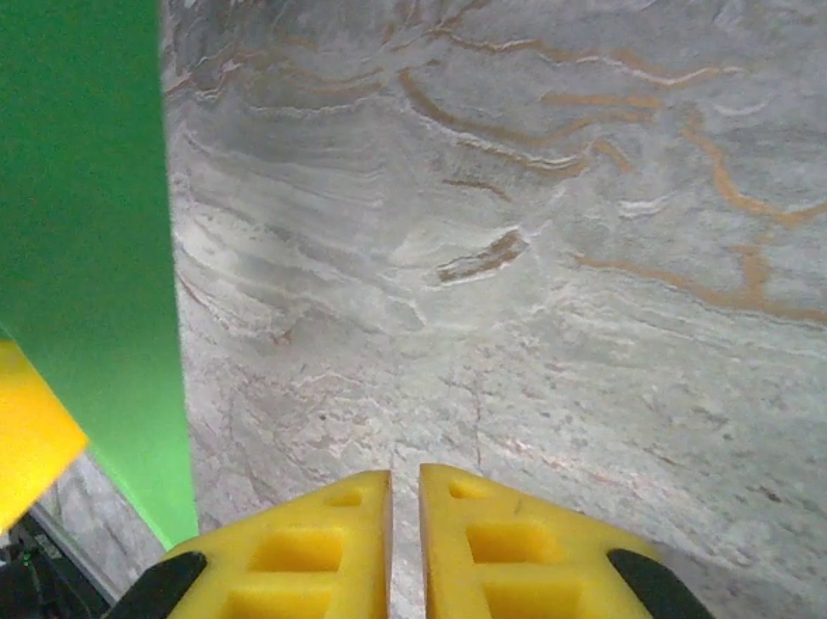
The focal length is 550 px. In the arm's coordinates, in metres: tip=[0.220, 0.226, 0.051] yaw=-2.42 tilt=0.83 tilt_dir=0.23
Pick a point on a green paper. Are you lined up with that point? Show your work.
Green paper: pixel (59, 222)
Spot straight below the gripper: (524, 436)
Error right in the image ≈ -0.048 m
Error up in the image ≈ 0.047 m
Image right, in the arm's axes = (cos(yaw), sin(yaw)) = (cos(-2.42), sin(-2.42)) = (-0.751, -0.661)
Image up, in the arm's axes = (-sin(yaw), cos(yaw)) = (0.661, -0.751)
Move = error right × image right + error up × image up = -0.048 × (-0.751, -0.661) + 0.047 × (0.661, -0.751) = (0.067, -0.004) m
New position = tip + move = (0.220, 0.226) + (0.067, -0.004) = (0.287, 0.222) m
Distance to move = √(0.067² + (-0.004)²) = 0.067 m
Lined up (within 0.02 m)? 0.067 ≥ 0.02, so no
